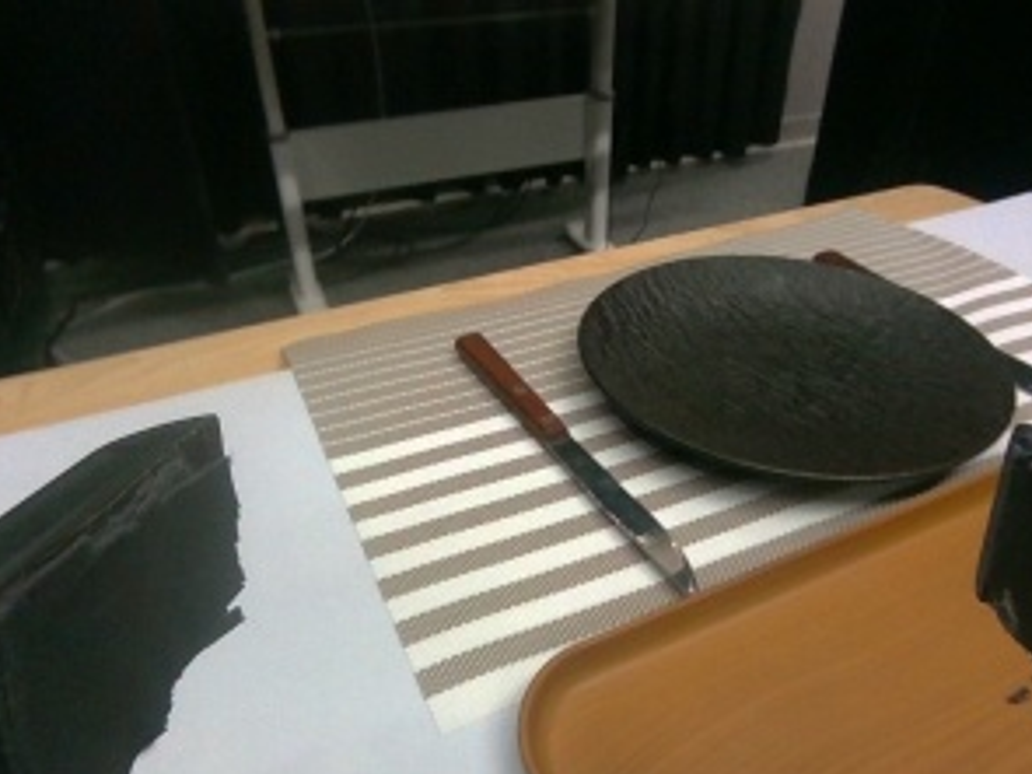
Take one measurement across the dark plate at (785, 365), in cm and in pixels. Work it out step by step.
True span: about 20.1 cm
Edges: (581, 327), (1009, 413)
Span in the image = sqrt((1009 - 581)^2 + (413 - 327)^2) = 437 px
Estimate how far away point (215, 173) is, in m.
1.743
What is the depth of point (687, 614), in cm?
26.0
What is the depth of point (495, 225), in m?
2.239
